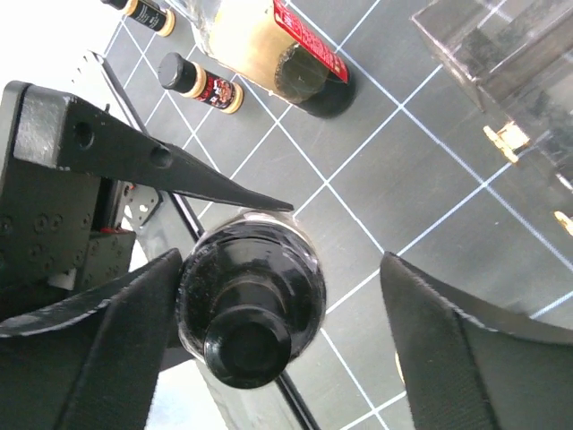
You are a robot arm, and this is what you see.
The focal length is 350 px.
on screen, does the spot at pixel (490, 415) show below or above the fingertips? below
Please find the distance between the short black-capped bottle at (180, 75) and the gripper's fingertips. approx 0.31 m
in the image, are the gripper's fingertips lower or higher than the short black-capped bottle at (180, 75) lower
